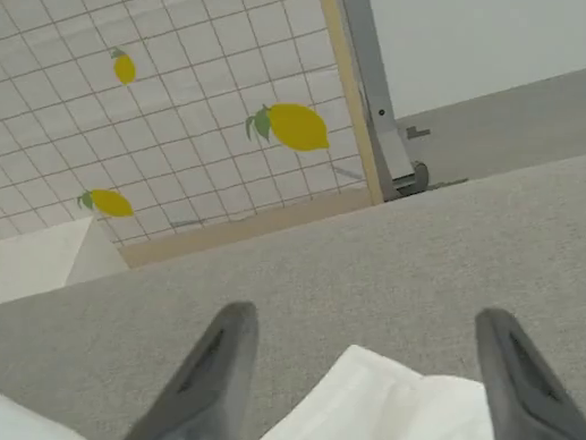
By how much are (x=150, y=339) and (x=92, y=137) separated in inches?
23.51

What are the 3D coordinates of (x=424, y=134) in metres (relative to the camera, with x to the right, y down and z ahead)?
(0.264, -0.170, 1.113)

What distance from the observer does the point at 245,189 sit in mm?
932

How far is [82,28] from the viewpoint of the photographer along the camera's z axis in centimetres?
78.2

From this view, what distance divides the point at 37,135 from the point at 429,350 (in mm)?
768

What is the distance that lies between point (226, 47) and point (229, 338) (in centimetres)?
74.7

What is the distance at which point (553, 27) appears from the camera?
0.948m

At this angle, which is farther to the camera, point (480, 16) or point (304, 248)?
point (480, 16)

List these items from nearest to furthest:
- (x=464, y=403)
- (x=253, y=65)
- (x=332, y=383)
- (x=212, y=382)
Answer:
(x=212, y=382) < (x=464, y=403) < (x=332, y=383) < (x=253, y=65)

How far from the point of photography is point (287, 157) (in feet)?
2.943

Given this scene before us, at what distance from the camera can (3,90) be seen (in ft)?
2.725

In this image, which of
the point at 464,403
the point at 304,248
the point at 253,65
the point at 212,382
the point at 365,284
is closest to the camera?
the point at 212,382

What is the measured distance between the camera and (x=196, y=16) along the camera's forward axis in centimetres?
77.1

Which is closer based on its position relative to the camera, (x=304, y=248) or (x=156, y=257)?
(x=304, y=248)

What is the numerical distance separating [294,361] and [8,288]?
0.714 metres

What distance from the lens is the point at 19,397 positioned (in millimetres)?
341

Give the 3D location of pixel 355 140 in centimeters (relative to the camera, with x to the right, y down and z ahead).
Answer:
(9.9, -12.3, 87.6)

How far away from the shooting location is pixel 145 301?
0.389 m

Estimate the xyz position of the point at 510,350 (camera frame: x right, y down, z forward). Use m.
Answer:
(0.037, 0.022, 0.091)

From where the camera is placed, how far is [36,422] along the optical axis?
306mm

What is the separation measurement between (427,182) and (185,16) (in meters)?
0.464

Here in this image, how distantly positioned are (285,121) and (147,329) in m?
0.550

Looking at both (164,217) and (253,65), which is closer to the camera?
(253,65)
